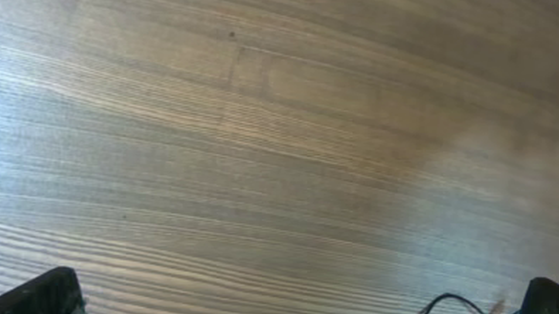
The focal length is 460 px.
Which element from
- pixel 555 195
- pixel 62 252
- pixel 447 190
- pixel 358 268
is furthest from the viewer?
pixel 555 195

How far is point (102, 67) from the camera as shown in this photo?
1.497 ft

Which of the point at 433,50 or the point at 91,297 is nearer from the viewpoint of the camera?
the point at 91,297

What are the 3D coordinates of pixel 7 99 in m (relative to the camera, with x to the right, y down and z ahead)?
(-0.250, -0.053, 0.434)

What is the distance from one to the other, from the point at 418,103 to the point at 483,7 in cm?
16.9

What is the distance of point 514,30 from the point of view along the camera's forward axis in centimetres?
58.3

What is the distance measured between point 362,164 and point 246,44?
0.606 feet

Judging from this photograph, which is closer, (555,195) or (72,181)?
(72,181)

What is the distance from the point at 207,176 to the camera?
47.3cm

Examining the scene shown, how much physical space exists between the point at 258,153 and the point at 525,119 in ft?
1.172

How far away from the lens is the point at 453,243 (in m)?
0.536

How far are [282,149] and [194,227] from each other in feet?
0.394

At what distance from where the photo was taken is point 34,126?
17.24 inches

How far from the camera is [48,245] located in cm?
43.4

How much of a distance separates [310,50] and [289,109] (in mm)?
73

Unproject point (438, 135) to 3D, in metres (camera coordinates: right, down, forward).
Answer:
(0.192, -0.027, 0.542)

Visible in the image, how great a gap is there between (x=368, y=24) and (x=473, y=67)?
0.150 meters

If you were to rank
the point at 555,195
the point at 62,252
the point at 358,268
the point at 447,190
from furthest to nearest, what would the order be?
the point at 555,195, the point at 447,190, the point at 358,268, the point at 62,252

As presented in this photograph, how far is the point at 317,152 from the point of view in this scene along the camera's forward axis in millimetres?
503

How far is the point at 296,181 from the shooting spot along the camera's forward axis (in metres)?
0.494

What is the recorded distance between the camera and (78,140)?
0.446m

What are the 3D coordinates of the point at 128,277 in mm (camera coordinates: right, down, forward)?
(-142, 114, 448)
